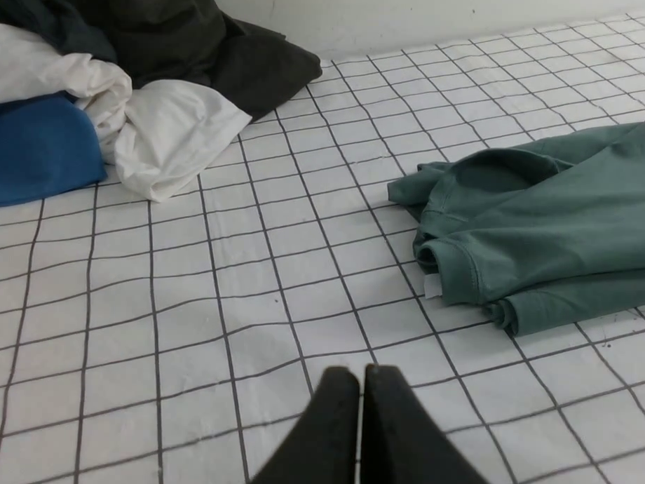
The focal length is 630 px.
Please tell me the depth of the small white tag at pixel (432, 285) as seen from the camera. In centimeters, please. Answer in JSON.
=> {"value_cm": 45.6}
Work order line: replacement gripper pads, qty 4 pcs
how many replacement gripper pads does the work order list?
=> The work order lists 4 pcs of replacement gripper pads.
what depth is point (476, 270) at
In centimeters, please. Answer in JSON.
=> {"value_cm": 42.8}
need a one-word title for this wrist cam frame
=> Laundry
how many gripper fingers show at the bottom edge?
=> two fingers
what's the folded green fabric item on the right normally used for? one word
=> Clothing
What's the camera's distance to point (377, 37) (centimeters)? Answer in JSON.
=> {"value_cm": 82.8}
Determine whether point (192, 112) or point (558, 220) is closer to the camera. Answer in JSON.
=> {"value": "point (558, 220)"}
